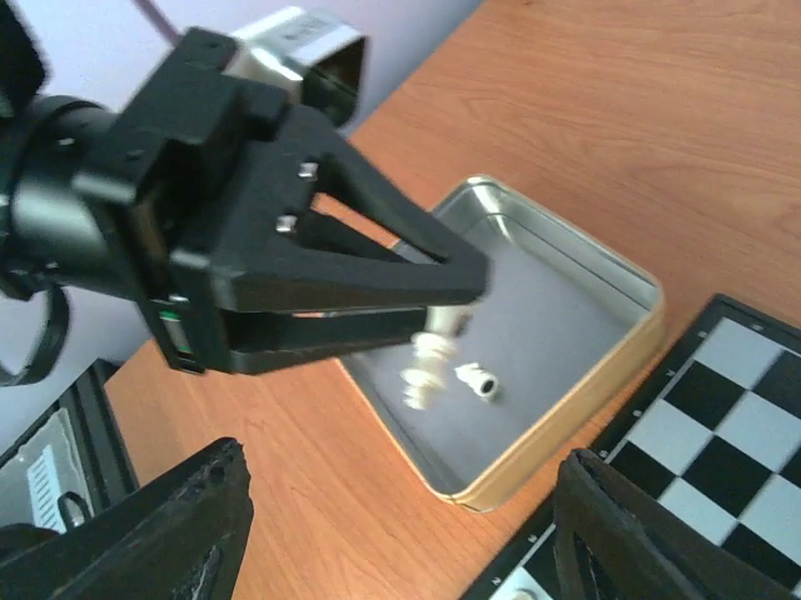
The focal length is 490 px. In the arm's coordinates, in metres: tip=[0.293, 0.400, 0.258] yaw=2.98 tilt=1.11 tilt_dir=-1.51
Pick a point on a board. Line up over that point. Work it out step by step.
Board: at (707, 434)
Where the gripper would land: (584, 562)
Gap right in the picture ≈ 0.081 m
Gap up in the picture ≈ 0.059 m
Picture right, in the arm's axes = (cos(yaw), sin(yaw)) = (cos(2.98), sin(2.98)) = (-0.987, 0.161)
Picture up, in the arm's axes = (-sin(yaw), cos(yaw)) = (-0.161, -0.987)
Move = gap right * picture right + gap up * picture up = 0.081 * (-0.987, 0.161) + 0.059 * (-0.161, -0.987) = (-0.089, -0.045) m
Target = tip + move = (0.293, 0.400) + (-0.089, -0.045) = (0.204, 0.355) m
Length of the move = sqrt((-0.089)^2 + (-0.045)^2) = 0.100 m
Lined up before moving (within 0.02 m)? 0.100 >= 0.02, so no
